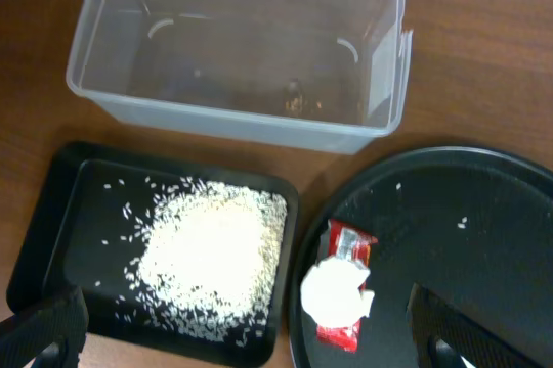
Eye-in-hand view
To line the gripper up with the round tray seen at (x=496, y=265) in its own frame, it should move 0.27 m to the right and 0.16 m down.
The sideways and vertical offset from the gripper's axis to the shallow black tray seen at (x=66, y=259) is 0.21 m to the left and 0.17 m down.
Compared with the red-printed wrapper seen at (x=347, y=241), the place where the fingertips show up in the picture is lower.
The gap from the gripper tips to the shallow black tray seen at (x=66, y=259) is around 0.35 m.
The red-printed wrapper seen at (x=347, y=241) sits 0.26 m from the gripper's fingertips.
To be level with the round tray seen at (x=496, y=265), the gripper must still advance 0.21 m.
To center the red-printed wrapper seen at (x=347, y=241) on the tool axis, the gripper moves 0.10 m to the right and 0.12 m down.
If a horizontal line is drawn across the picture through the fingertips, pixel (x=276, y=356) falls below it.
